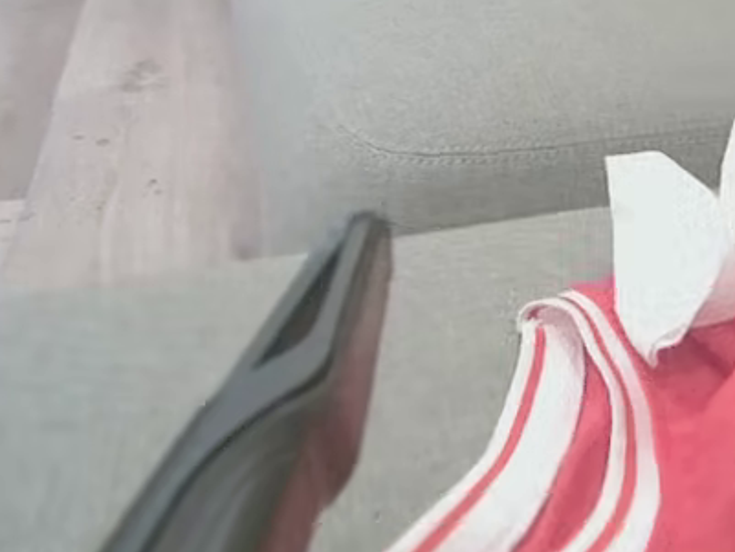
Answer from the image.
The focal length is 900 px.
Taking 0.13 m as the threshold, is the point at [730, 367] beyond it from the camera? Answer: Yes
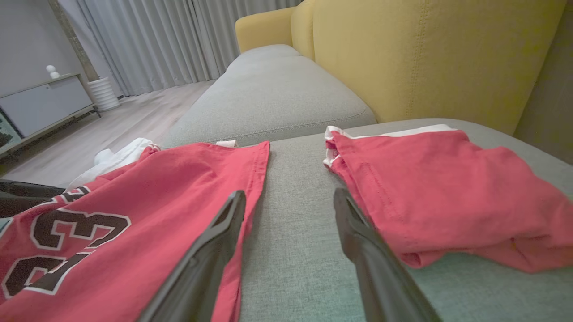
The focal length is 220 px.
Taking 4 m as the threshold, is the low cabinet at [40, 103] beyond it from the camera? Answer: No
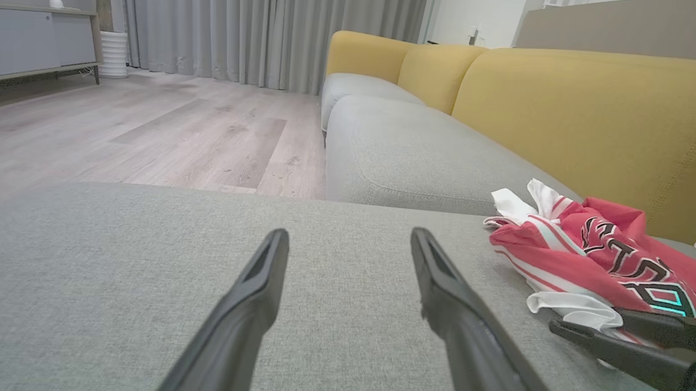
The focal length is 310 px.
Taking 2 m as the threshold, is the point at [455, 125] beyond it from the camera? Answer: No
